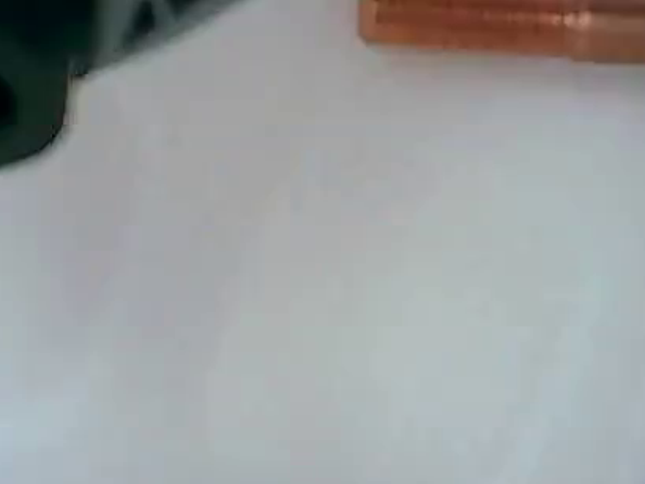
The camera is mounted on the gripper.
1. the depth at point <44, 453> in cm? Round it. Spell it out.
twenty-one centimetres
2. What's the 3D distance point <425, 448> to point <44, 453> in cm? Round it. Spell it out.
twelve centimetres
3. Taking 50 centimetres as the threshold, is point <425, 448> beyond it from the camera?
no
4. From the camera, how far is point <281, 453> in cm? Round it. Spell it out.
twenty-one centimetres
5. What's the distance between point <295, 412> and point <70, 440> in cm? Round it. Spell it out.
seven centimetres
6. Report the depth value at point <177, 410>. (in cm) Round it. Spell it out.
twenty-two centimetres
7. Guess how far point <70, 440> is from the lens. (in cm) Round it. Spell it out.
twenty-one centimetres
